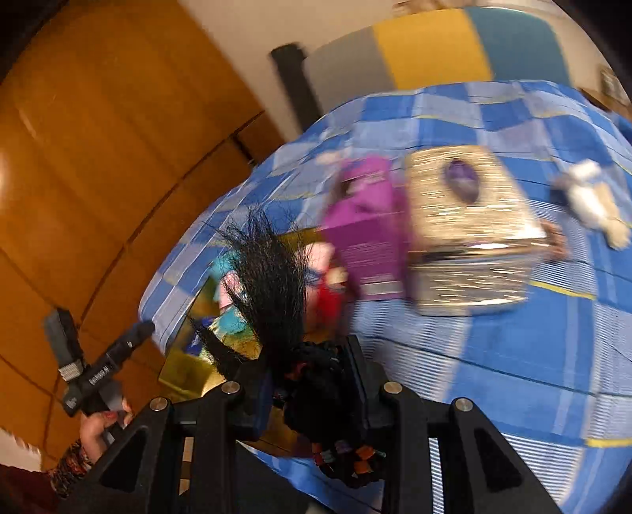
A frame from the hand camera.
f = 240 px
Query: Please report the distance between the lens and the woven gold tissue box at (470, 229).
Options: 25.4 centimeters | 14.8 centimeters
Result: 14.8 centimeters
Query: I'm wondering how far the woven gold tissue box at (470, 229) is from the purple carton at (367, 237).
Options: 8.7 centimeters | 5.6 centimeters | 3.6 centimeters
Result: 8.7 centimeters
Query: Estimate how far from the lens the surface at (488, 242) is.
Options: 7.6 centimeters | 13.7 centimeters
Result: 13.7 centimeters
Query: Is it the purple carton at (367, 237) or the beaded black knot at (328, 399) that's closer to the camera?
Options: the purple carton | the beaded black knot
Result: the beaded black knot
